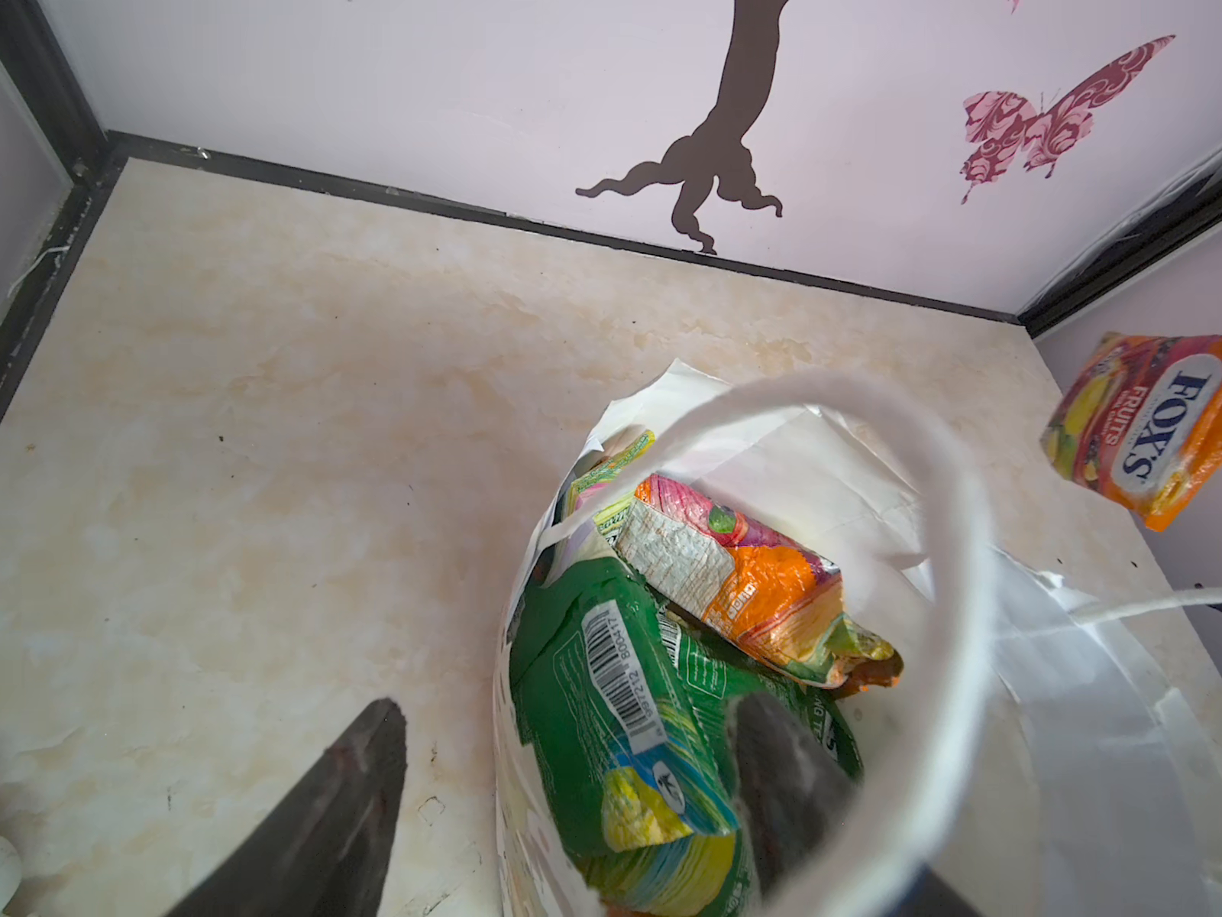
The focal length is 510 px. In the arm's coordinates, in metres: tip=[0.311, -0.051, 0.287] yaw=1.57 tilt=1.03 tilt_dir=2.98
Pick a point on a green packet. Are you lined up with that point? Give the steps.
Green packet: pixel (603, 698)
Where the gripper would land if it went straight down: (452, 758)
Error right in the image ≈ 0.026 m
Error up in the image ≈ 0.011 m
Image right, in the arm's axes = (cos(yaw), sin(yaw)) = (cos(1.57), sin(1.57)) = (0.001, 1.000)
Image up, in the arm's axes = (-sin(yaw), cos(yaw)) = (-1.000, 0.001)
Move = error right × image right + error up × image up = 0.026 × (0.001, 1.000) + 0.011 × (-1.000, 0.001) = (-0.011, 0.026) m
Goal = tip + move = (0.311, -0.051) + (-0.011, 0.026) = (0.300, -0.025) m
Distance to move = √((-0.011)² + 0.026²) = 0.028 m
Lined up (within 0.02 m)? 0.028 ≥ 0.02, so no
